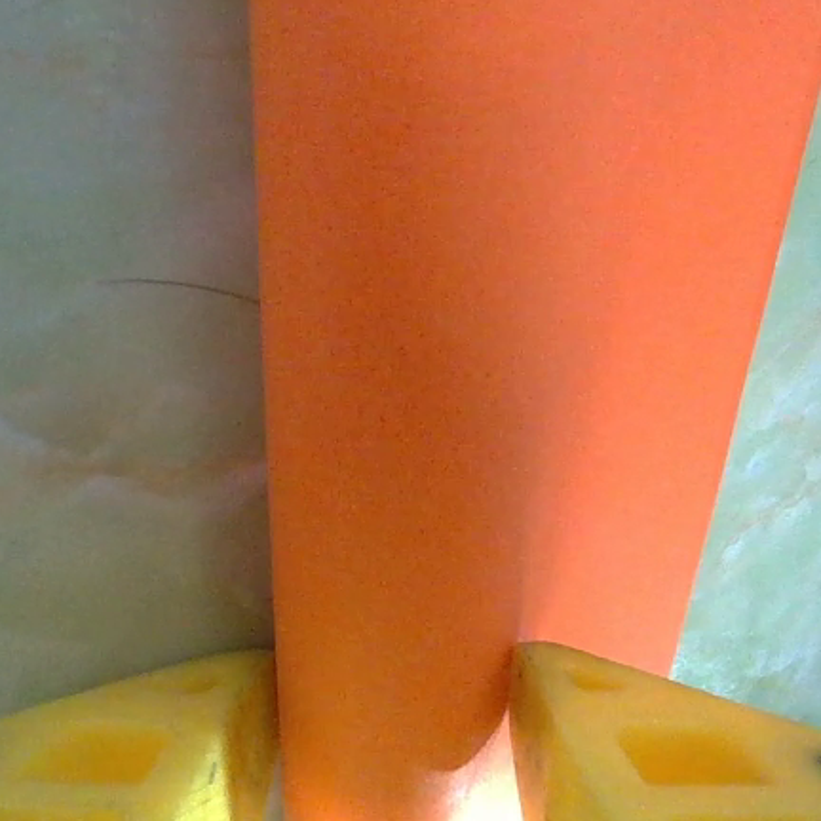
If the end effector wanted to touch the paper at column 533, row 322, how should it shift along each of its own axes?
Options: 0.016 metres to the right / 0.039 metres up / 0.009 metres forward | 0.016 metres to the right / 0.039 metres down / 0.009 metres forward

0.016 metres to the right / 0.039 metres up / 0.009 metres forward

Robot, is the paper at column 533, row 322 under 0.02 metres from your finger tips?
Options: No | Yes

No

